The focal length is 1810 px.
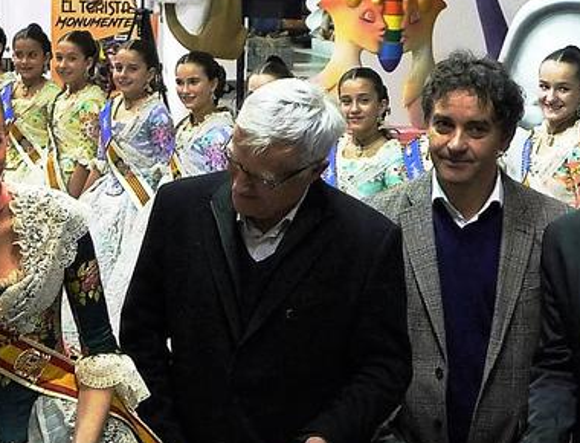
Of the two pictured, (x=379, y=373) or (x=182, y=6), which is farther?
(x=182, y=6)

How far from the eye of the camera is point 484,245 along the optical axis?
120 inches

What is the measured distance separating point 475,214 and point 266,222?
0.40m

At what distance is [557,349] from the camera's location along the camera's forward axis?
293cm

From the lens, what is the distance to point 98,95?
7.35 meters

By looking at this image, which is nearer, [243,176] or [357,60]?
[243,176]

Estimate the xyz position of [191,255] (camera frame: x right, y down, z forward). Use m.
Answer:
(-0.16, 0.05, 2.85)

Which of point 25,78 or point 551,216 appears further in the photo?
point 25,78

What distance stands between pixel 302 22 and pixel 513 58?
3.63 m

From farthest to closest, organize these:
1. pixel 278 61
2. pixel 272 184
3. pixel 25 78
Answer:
1. pixel 25 78
2. pixel 278 61
3. pixel 272 184

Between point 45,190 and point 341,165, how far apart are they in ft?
8.79

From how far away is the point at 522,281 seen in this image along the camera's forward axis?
300 centimetres

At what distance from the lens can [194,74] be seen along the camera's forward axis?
6358mm

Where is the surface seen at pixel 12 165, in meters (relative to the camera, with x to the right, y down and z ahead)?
(-1.14, -0.23, 7.42)

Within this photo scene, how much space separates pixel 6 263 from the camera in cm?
277

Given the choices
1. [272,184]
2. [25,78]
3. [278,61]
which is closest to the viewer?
[272,184]

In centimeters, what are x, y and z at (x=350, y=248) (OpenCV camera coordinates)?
(9, 4, 284)

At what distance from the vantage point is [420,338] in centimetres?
302

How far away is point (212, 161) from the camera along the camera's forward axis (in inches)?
248

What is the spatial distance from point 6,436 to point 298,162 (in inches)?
24.6

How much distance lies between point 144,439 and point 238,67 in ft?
19.7

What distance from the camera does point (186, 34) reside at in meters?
8.39

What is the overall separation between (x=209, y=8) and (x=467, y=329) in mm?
5536
